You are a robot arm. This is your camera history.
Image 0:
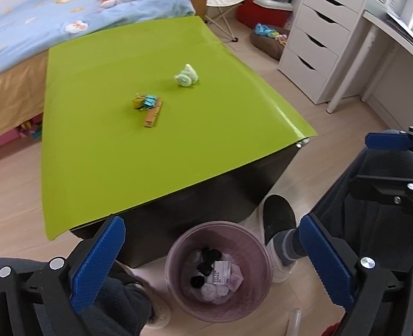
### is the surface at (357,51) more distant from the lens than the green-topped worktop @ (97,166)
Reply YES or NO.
YES

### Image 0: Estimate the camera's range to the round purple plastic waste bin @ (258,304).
34.8 cm

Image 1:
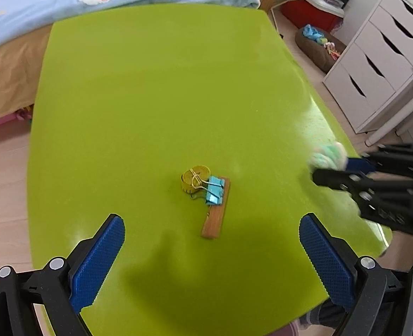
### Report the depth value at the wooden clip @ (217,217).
19.2 cm

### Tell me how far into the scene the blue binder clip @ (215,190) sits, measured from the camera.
19.5 cm

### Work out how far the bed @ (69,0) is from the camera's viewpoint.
29.5 cm

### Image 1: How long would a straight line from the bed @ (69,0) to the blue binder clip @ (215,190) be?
50.5 cm

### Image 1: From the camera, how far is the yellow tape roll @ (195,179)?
20.3 cm

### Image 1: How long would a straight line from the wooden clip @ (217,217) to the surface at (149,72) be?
21.1 cm

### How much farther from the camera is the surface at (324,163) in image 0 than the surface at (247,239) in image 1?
63.0 cm

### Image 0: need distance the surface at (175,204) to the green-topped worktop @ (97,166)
12.3 cm

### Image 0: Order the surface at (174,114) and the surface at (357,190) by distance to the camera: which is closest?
The surface at (357,190)

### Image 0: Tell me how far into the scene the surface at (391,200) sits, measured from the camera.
10.0 cm

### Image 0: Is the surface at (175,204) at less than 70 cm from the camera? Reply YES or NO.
YES

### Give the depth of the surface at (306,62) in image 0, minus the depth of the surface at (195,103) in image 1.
71.4 cm

